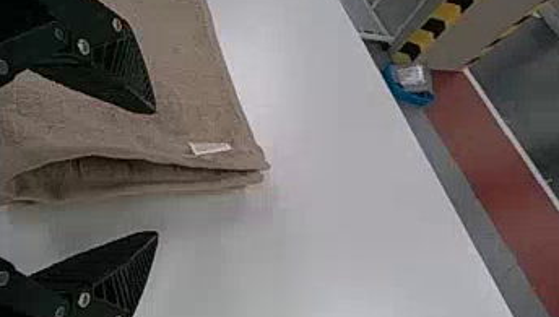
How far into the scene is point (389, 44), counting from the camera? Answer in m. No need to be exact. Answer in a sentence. The camera sees point (389, 44) at a depth of 2.30m.
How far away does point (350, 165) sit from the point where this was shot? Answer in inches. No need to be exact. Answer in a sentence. Relative to the camera, point (350, 165) sits at a depth of 13in.
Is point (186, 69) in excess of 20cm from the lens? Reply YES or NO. YES
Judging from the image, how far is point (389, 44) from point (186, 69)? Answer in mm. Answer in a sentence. The actual distance between point (389, 44) and point (186, 69) is close to 2247mm.
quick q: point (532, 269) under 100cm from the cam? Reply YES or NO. NO
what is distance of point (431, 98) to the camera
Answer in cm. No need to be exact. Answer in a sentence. The estimated depth of point (431, 98) from the camera is 210cm.
